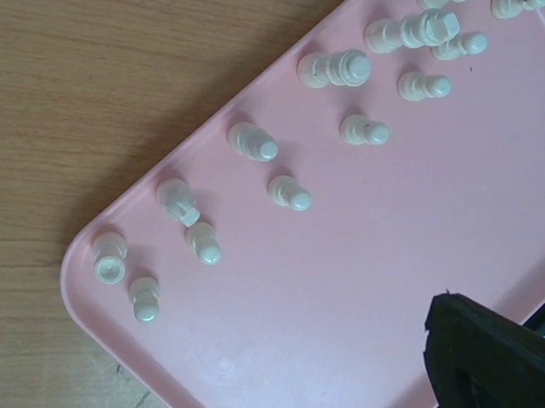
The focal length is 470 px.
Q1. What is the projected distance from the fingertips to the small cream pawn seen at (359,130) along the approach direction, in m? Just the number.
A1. 0.152

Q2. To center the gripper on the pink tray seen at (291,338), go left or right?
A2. right

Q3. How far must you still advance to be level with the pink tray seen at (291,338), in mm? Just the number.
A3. 124

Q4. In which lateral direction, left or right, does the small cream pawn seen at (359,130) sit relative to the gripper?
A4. right

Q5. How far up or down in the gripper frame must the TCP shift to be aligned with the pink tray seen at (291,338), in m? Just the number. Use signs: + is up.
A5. -0.134

